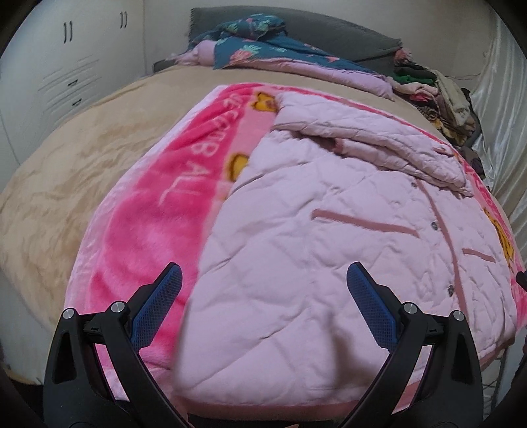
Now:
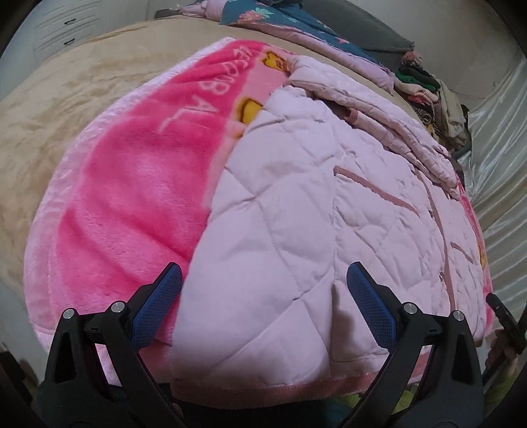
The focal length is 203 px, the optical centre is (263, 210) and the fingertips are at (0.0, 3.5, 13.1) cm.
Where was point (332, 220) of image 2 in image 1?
[307, 265]
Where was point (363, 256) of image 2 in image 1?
[339, 294]
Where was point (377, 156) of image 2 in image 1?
[368, 181]
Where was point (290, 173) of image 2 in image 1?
[263, 229]
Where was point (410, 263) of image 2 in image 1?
[402, 290]
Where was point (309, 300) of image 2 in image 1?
[278, 338]
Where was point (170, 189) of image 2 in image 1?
[172, 253]
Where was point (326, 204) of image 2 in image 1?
[298, 252]
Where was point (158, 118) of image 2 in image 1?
[159, 189]
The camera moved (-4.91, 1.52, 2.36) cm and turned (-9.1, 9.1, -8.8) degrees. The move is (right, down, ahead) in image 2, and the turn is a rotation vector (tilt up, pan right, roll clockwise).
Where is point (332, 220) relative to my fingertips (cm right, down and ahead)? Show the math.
In image 1: (307, 265)
Lens distortion: small
Without the rotation = (307, 265) rotated by (9.1, -9.1, 8.8) degrees = (267, 234)
Shift in x = 267 - 332 = -65 px
Pixels from centre = 267 - 263 = 4 px
Depth = (focal length × move right - pixels from centre × move ahead) / shift = (203 × (-4.91) - 4 × 2.36) / (-65) = (-996.73 - 9.44) / (-65) = -1006.17 / (-65) = 15.5 cm
Right of the camera ≈ 5.5 cm
Down from the camera ≈ 0.8 cm
From the fingertips = (right, down, depth) - fingertips = (5.5, 0.8, 15.5) - (0.0, 3.5, 13.1) = (5.5, -2.7, 2.4) cm
Is that point where the fingertips would close? no
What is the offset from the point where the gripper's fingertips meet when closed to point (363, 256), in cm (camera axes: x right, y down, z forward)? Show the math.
In image 1: (339, 294)
Lens distortion: large, but it mostly cancels out here
Without the rotation = (339, 294) rotated by (9.1, -9.1, 8.8) degrees = (291, 263)
Shift in x = 291 - 363 = -72 px
Pixels from centre = 291 - 263 = 28 px
Depth = (focal length × move right - pixels from centre × move ahead) / shift = (203 × (-4.91) - 28 × 2.36) / (-72) = (-996.73 - 66.08) / (-72) = -1062.81 / (-72) = 14.8 cm
Right of the camera ≈ 8.2 cm
Down from the camera ≈ 3.7 cm
From the fingertips = (right, down, depth) - fingertips = (8.2, 3.7, 14.8) - (0.0, 3.5, 13.1) = (8.2, 0.2, 1.7) cm
Is that point where the fingertips would close? no
